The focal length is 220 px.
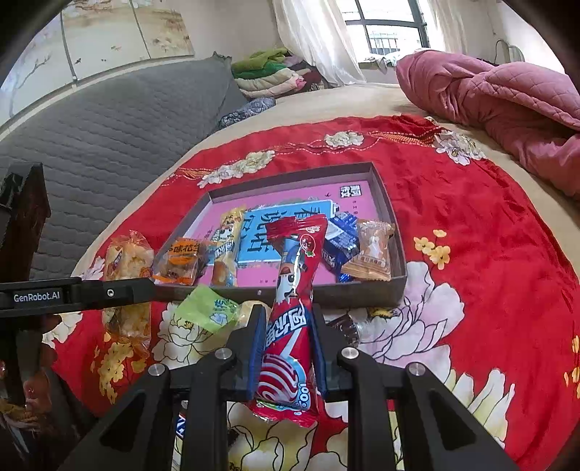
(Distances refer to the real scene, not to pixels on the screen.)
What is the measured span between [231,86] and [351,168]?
1662mm

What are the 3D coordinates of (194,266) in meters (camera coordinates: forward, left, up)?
(0.246, 0.109, -0.015)

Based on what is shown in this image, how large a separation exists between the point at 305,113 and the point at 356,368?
0.956m

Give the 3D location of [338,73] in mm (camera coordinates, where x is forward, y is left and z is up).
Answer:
(1818, -569, 2002)

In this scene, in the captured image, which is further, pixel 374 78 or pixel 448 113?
pixel 374 78

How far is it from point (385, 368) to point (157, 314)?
25.9 centimetres

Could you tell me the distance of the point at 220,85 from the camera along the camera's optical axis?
1208 mm

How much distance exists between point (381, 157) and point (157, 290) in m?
0.425

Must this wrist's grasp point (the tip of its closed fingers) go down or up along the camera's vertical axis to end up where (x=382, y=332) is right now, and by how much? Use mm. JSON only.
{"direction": "down", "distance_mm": 26}

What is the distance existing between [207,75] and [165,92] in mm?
499

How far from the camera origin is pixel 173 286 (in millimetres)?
221

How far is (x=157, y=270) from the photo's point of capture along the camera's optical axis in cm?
25.4

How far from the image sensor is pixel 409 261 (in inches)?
7.71

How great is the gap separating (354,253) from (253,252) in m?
0.126

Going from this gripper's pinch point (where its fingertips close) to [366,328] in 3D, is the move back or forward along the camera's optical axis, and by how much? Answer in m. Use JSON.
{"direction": "forward", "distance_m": 0.034}

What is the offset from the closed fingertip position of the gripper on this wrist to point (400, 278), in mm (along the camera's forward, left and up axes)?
(23, -84, 18)

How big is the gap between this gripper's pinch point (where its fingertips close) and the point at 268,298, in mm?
66

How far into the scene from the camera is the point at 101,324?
23.3 cm

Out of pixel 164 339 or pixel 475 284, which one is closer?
pixel 475 284

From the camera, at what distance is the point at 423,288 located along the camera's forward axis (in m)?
0.170

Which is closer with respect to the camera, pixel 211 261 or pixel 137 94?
pixel 211 261

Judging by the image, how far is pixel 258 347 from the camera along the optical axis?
0.087m

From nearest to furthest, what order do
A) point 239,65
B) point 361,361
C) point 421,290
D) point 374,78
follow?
point 361,361 < point 421,290 < point 239,65 < point 374,78

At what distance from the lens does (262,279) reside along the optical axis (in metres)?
0.235

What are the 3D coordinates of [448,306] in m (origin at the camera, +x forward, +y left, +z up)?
(0.147, -0.135, -0.044)

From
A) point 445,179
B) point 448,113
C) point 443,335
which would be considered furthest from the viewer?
point 448,113

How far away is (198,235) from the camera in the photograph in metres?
0.339
